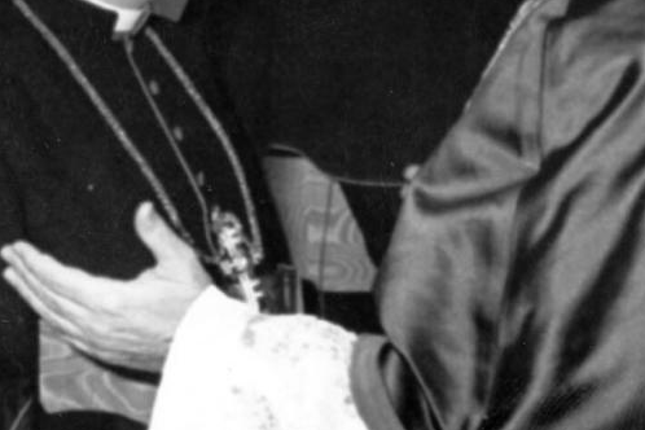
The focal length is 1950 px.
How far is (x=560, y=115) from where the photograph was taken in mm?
2188

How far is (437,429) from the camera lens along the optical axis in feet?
7.14

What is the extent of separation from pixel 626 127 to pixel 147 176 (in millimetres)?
898

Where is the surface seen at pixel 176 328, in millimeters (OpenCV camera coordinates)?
(-174, 135, 2340)

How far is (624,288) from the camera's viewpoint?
219 cm

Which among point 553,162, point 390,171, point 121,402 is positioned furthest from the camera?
point 390,171

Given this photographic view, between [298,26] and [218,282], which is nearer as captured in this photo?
[218,282]

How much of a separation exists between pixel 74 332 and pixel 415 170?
146 cm

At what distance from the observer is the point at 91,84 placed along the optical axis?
2816mm

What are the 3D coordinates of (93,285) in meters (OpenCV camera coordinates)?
(-0.28, 0.09, 2.36)

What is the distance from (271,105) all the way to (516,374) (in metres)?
1.78

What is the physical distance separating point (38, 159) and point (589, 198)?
2.85 feet

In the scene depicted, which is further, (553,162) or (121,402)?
(121,402)

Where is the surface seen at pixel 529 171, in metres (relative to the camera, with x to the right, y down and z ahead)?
(0.23, -0.05, 2.20)

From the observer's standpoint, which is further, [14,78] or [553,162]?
[14,78]

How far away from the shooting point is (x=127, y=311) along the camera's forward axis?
235 cm

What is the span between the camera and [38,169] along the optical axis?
269 cm

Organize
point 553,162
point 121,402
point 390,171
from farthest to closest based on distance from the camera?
1. point 390,171
2. point 121,402
3. point 553,162

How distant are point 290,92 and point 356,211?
27 cm

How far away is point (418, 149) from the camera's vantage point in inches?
153

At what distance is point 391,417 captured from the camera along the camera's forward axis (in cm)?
219

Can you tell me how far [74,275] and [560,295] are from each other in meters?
0.60

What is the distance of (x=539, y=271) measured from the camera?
2.19 meters
